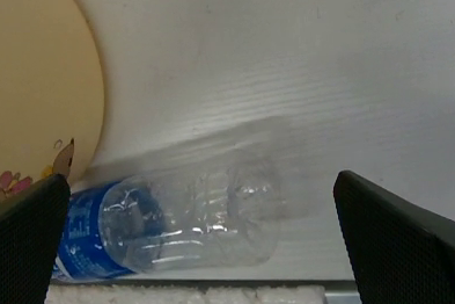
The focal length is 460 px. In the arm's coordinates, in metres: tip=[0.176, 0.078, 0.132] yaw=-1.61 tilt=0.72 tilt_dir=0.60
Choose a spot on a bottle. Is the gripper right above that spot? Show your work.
Bottle: pixel (208, 214)
Where the gripper would land: (307, 83)
Gap right in the picture ≈ -0.060 m
Gap up in the picture ≈ -0.097 m
Picture right, in the arm's axes = (cos(yaw), sin(yaw)) = (cos(-1.61), sin(-1.61)) = (-0.039, -0.999)
Picture up, in the arm's axes = (-sin(yaw), cos(yaw)) = (0.999, -0.039)
Move = gap right × picture right + gap up × picture up = -0.060 × (-0.039, -0.999) + (-0.097) × (0.999, -0.039) = (-0.095, 0.064) m
New position = tip + move = (0.176, 0.078) + (-0.095, 0.064) = (0.081, 0.142) m
Distance to move = √((-0.095)² + 0.064²) = 0.115 m
Lined up (within 0.02 m)? 0.115 ≥ 0.02, so no
